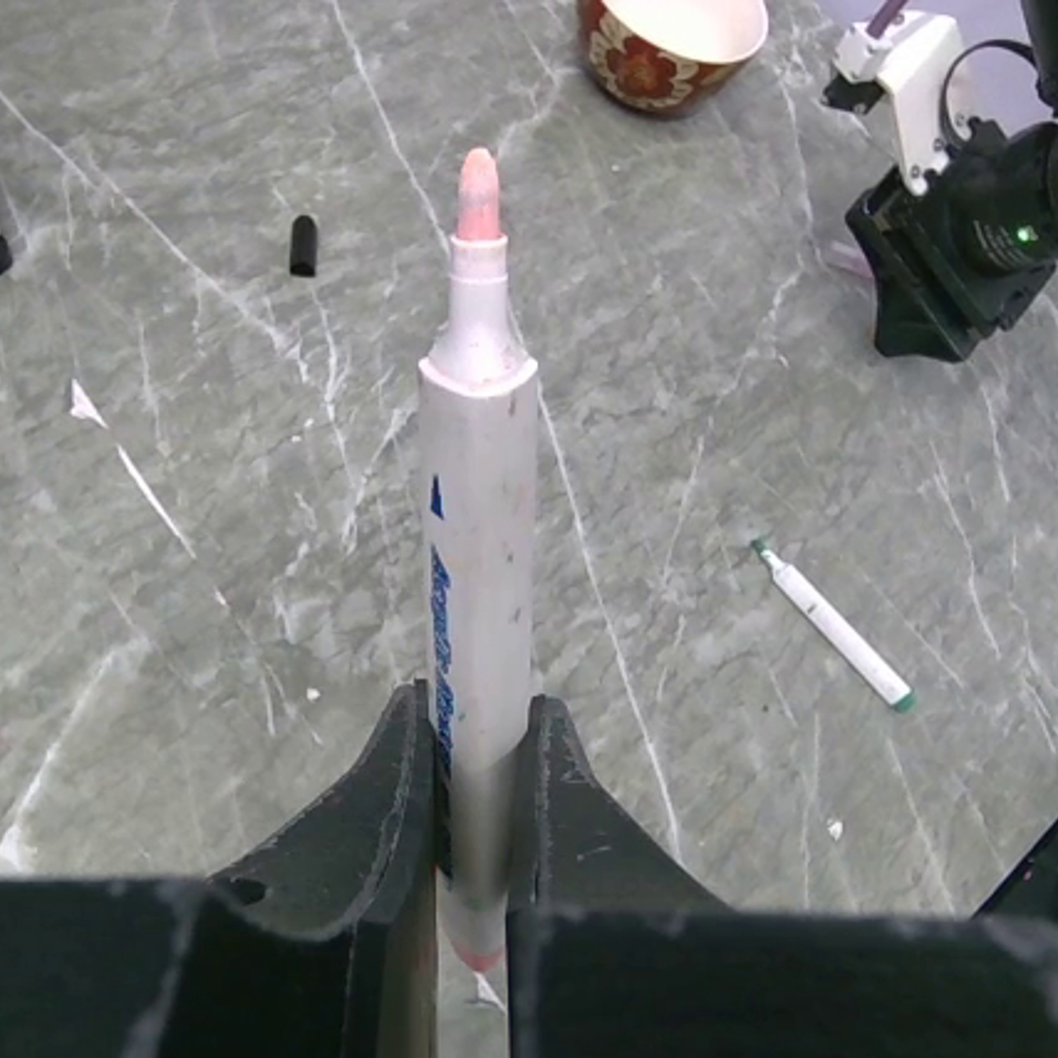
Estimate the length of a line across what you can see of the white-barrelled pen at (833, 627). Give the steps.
True size ≈ 11.2 cm
Endpoints: (753, 542), (910, 707)
Size in pixels = sqrt((910 - 753)^2 + (707 - 542)^2) = 228 px
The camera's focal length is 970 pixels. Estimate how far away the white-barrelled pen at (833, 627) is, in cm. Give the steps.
Depth = focal length * true size / size in pixels = 970 * 11.2 / 228 = 47.6 cm
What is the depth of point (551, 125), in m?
0.568
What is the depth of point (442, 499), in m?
0.101
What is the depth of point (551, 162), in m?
0.557
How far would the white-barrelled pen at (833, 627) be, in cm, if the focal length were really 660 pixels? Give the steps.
Depth = focal length * true size / size in pixels = 660 * 11.2 / 228 = 32.4 cm
